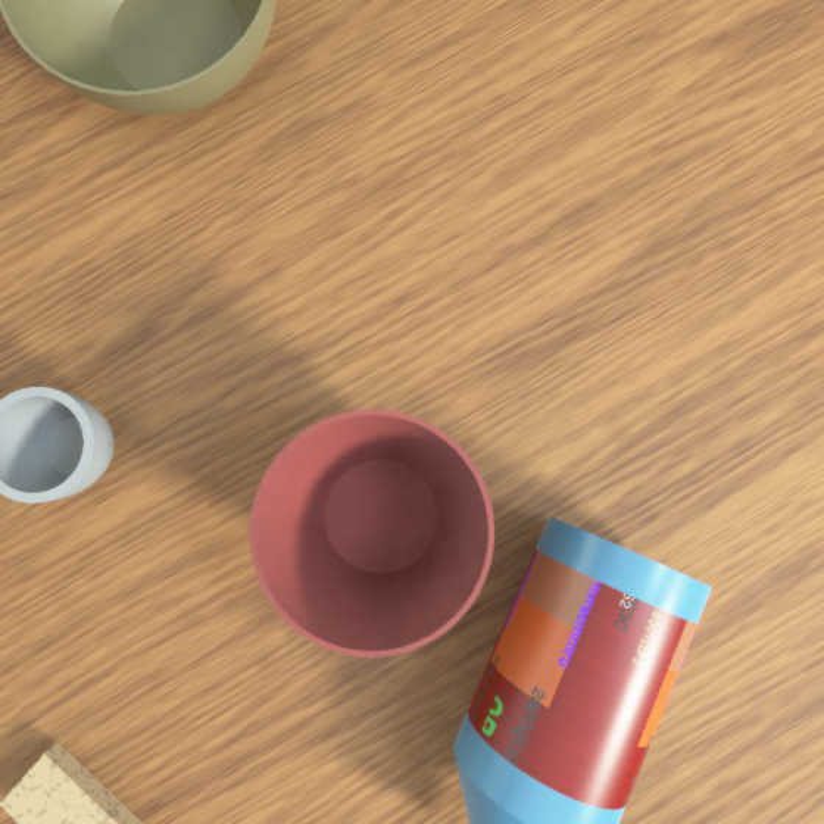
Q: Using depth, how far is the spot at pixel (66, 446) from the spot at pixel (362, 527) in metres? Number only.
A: 0.146
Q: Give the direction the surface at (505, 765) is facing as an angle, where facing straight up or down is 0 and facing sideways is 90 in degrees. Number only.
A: 39
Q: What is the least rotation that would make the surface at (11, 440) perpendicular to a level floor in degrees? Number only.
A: 8
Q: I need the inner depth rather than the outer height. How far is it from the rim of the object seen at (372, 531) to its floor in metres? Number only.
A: 0.068
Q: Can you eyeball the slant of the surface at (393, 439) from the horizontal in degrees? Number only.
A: 77
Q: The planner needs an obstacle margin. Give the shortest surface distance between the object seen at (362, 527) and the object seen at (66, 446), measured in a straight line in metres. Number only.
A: 0.085
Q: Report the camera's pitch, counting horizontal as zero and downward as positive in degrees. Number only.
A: 85
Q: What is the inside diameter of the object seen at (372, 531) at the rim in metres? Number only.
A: 0.085
